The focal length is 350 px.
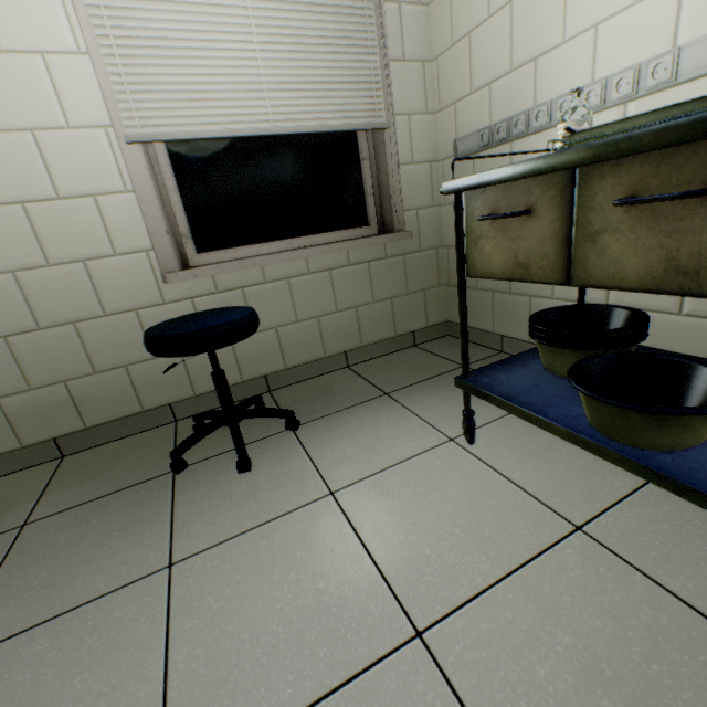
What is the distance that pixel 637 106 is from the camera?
1.21 metres

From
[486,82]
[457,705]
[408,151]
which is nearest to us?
[457,705]

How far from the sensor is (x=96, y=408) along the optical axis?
1708mm

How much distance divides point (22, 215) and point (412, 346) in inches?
80.4

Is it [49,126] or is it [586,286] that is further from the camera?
[49,126]

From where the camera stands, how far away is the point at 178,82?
1497 millimetres

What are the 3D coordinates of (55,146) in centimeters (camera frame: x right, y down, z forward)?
(-119, -83, 142)

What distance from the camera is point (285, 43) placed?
162 centimetres

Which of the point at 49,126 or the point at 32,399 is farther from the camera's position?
the point at 32,399

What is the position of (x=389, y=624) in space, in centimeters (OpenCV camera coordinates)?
(8, 59, 77)

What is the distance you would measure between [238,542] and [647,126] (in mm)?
1363

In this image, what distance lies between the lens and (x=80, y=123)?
1.43 metres

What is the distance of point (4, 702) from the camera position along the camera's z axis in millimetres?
743

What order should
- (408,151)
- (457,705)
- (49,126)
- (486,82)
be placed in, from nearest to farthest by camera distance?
(457,705) < (49,126) < (486,82) < (408,151)

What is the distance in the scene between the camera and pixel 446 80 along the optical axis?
75.2 inches

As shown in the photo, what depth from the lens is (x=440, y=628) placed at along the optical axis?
0.75 m

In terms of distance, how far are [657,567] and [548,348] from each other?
588mm

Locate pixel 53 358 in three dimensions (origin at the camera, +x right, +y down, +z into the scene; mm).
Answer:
(-1347, 22, 1588)

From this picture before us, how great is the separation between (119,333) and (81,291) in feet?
0.76

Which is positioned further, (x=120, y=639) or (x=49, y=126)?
(x=49, y=126)

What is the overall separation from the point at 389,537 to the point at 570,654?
17.5 inches

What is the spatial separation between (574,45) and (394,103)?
89 centimetres

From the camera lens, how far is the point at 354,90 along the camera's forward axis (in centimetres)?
180
